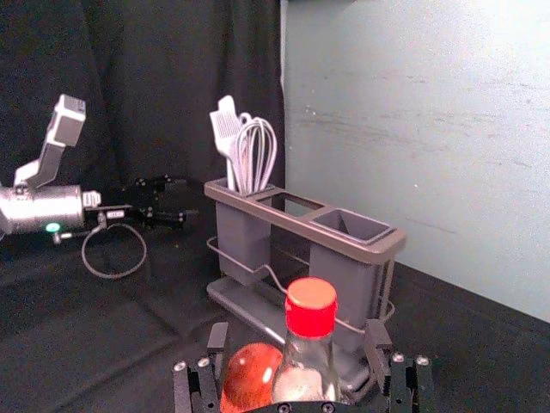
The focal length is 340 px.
Measured from the camera, the spot at 333,88 is 89.3 centimetres away.
The camera is separated from the spot at 511,347 by 39.3 centimetres.
Looking through the camera, the spot at 186,91 is about 89.6 centimetres away.
